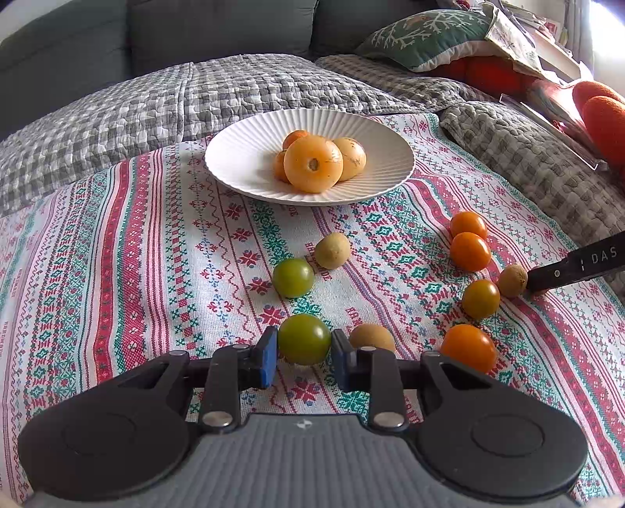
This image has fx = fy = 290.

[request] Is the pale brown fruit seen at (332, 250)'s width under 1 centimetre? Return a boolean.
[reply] false
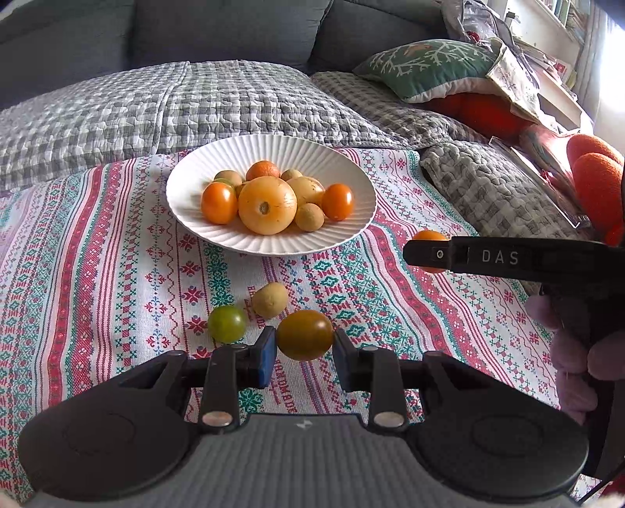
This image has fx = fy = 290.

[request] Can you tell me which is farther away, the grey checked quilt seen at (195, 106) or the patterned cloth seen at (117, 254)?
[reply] the grey checked quilt
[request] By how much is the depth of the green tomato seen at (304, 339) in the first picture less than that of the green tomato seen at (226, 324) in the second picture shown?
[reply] 5.3 centimetres
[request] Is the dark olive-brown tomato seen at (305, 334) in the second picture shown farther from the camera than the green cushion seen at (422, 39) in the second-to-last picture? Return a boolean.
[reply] false
